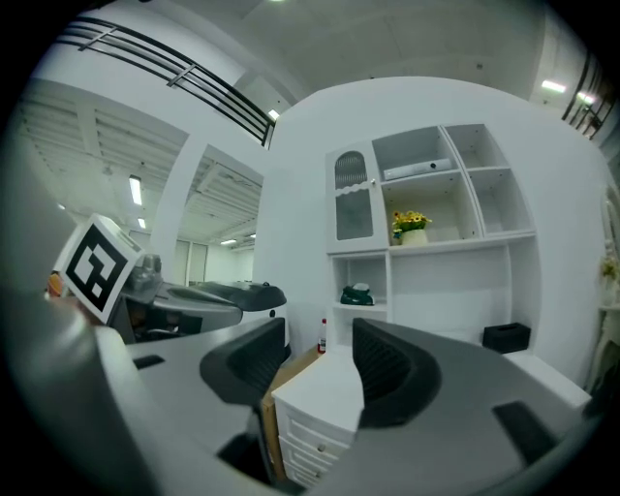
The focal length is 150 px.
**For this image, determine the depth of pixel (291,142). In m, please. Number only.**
1.602

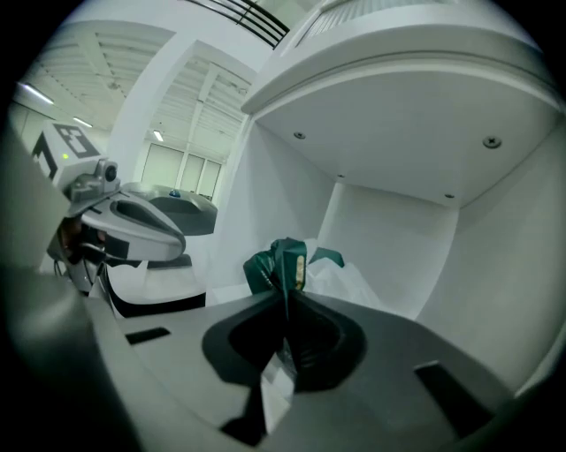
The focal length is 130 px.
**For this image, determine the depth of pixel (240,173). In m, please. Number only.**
0.150

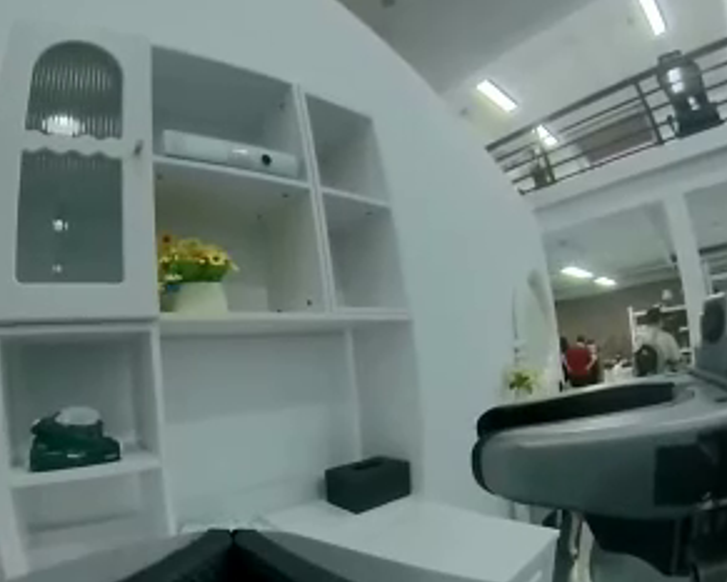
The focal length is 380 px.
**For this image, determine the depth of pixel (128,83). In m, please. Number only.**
0.631

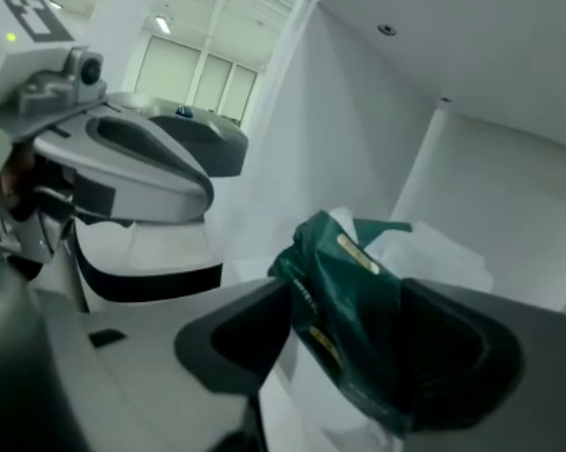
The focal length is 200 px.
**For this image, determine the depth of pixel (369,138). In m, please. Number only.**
0.183

